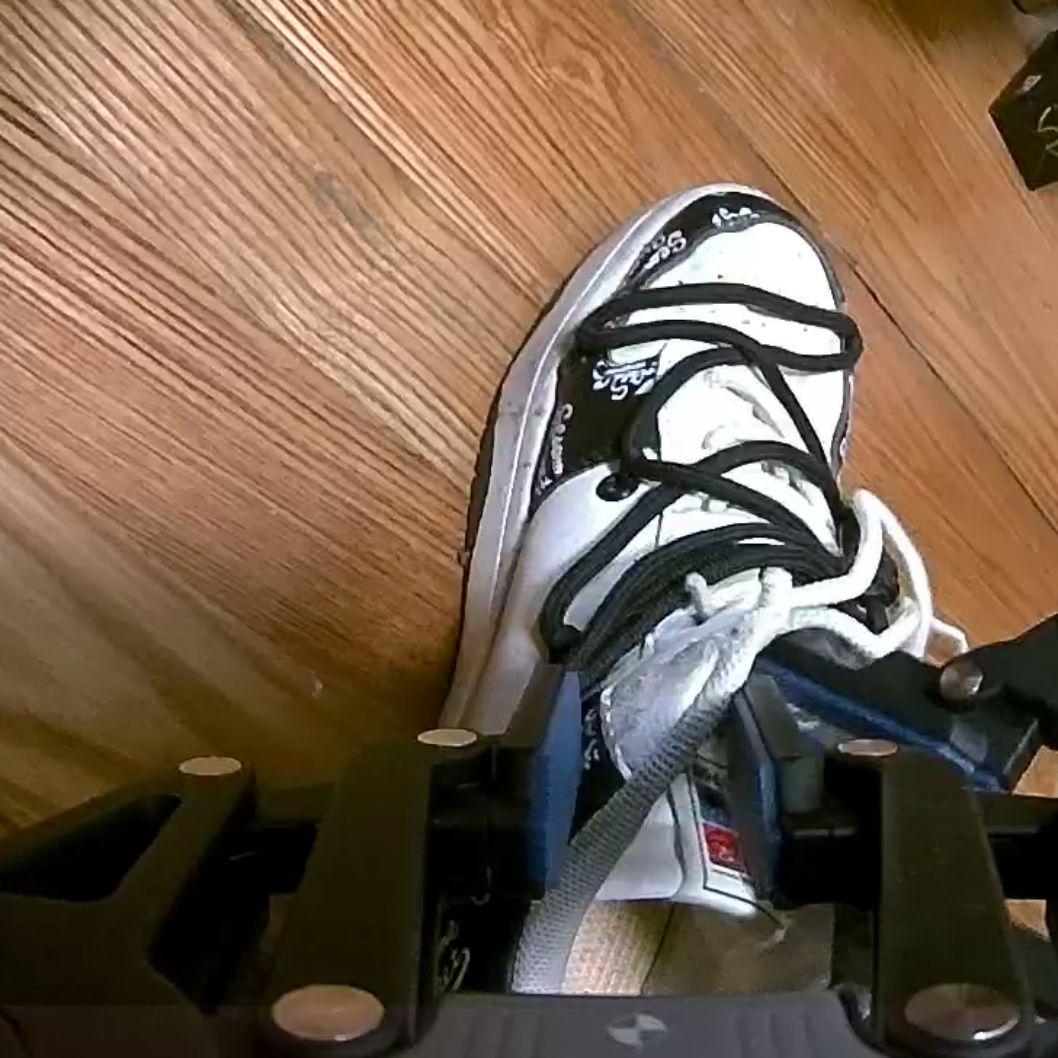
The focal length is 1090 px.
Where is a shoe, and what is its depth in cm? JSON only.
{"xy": [659, 525], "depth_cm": 22.7}
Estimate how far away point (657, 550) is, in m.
0.219
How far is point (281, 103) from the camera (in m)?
0.261
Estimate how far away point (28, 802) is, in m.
0.185
